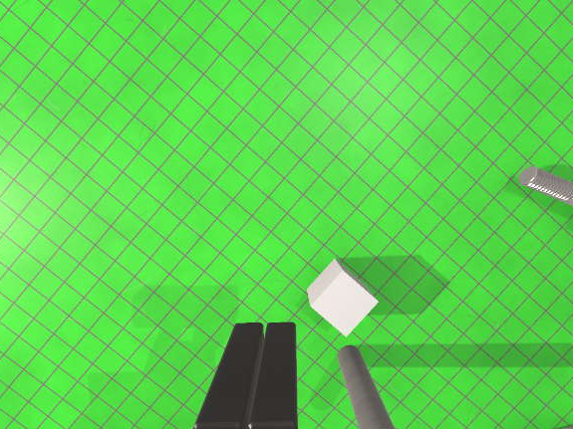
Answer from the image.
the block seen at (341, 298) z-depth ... 8 inches
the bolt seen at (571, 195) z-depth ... 9 inches
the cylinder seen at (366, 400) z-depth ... 7 inches
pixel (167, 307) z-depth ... 10 inches
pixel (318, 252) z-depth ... 10 inches
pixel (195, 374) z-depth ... 10 inches
